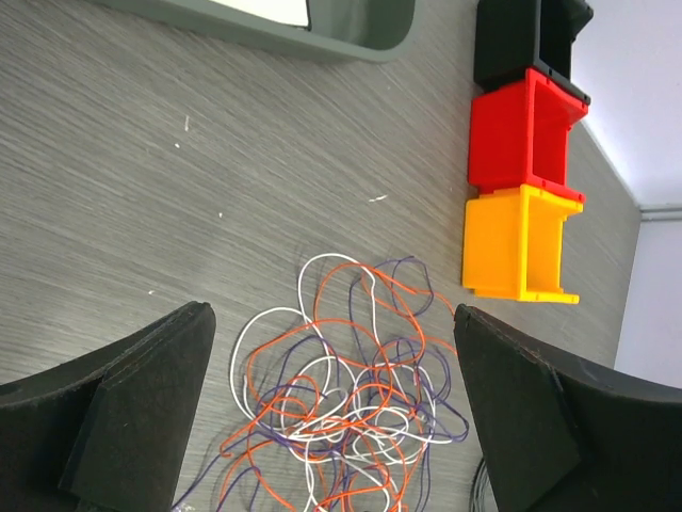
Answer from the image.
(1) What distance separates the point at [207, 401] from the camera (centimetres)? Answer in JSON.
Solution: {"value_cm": 30.4}
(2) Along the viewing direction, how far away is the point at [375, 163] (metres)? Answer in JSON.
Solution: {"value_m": 0.401}
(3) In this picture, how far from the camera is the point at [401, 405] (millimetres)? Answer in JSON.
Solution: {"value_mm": 432}
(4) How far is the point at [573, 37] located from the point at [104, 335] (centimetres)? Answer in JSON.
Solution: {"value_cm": 63.5}
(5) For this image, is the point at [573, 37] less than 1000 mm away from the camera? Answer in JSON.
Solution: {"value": true}
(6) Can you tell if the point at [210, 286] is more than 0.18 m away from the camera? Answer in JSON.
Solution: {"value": true}
